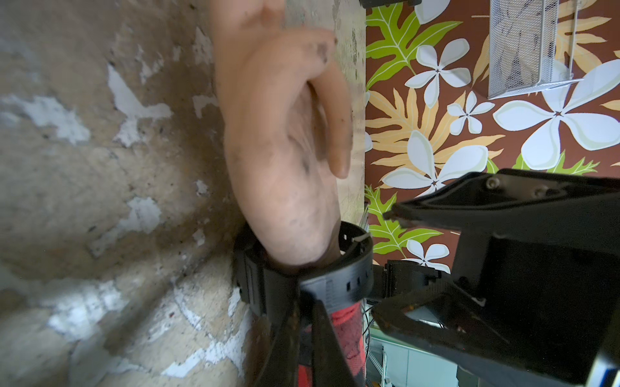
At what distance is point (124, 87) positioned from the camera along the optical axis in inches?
2.86

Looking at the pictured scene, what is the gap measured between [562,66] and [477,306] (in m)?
0.649

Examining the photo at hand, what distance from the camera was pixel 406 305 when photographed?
0.117 m

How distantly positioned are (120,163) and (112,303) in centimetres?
4.4

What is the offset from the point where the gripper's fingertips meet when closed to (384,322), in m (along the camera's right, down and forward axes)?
(0.036, 0.007, 0.006)

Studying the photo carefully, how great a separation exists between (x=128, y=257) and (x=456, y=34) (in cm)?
72.7

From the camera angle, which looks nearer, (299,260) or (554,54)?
(299,260)

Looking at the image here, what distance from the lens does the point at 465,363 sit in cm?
9.4

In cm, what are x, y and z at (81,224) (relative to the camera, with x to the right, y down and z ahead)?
(-6.7, 0.9, 6.4)

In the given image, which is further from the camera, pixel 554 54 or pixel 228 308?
pixel 554 54

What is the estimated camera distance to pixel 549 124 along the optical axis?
49.9 centimetres

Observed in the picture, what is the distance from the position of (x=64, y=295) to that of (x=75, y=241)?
0.047ft

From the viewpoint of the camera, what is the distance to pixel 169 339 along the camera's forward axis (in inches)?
3.61

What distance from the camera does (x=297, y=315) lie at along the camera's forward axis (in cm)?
8.5

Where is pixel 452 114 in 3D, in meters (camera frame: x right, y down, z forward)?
(0.379, -0.186, 0.567)

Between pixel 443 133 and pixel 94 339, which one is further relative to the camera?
pixel 443 133

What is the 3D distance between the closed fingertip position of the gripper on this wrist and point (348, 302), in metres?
0.021

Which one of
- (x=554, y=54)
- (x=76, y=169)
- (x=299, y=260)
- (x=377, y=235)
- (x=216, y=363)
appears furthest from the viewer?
(x=377, y=235)

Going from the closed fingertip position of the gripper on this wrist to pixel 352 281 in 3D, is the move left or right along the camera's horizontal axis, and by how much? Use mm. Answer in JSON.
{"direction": "right", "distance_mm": 21}

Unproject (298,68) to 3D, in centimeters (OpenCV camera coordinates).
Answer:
(-0.3, -3.3, 6.3)

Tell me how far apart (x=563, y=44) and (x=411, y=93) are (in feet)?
0.969

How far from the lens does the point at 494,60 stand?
19.66 inches

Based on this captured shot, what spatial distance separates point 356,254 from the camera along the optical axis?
4.52 inches

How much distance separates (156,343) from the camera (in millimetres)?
87

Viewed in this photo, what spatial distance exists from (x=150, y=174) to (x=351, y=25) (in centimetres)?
42.4

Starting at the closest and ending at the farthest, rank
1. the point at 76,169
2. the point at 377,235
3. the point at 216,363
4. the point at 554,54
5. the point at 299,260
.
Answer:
1. the point at 76,169
2. the point at 299,260
3. the point at 216,363
4. the point at 554,54
5. the point at 377,235

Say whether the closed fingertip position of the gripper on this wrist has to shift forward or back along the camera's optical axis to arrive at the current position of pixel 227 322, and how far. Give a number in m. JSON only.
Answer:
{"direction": "forward", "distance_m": 0.029}
